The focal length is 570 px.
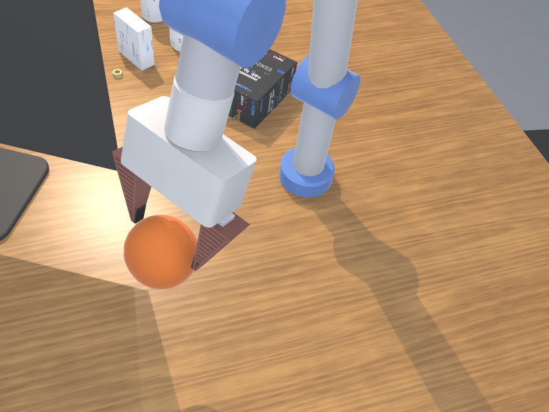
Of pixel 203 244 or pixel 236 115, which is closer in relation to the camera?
pixel 203 244

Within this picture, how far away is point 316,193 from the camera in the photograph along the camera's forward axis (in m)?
0.916

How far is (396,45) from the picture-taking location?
3.970 feet

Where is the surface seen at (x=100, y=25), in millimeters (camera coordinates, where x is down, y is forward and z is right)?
(-368, 1151, -354)

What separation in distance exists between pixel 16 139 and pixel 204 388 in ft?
1.334

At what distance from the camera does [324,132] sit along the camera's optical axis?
0.833 m

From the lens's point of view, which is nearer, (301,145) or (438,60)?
(301,145)

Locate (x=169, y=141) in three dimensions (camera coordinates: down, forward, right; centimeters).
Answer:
(-5.8, 51.1, -9.5)

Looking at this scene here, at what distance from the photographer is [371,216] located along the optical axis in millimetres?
915

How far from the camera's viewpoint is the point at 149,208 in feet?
2.887

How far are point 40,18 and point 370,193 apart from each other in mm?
568

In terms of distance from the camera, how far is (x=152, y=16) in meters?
1.155

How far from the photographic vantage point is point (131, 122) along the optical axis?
1.726ft

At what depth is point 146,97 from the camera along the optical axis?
1.033 meters

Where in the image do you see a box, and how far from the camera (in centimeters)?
[134,38], 103.1 centimeters

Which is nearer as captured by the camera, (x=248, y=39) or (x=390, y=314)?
(x=248, y=39)

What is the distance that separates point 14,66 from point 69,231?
0.277 meters

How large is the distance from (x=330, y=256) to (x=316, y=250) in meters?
0.023
